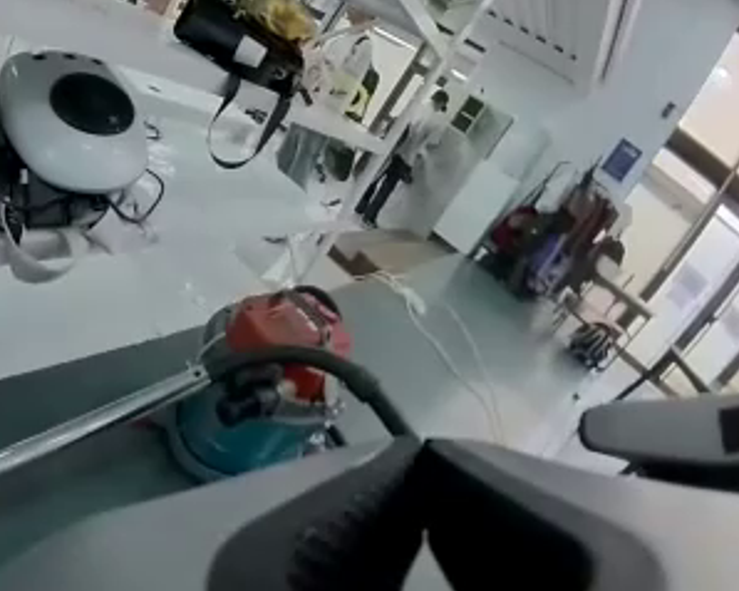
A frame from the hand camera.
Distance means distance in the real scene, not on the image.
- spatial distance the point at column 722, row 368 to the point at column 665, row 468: 5.4 m
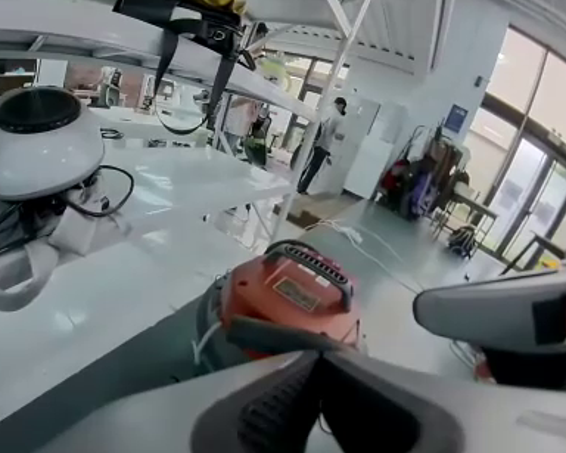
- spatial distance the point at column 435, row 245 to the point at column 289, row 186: 2.4 m
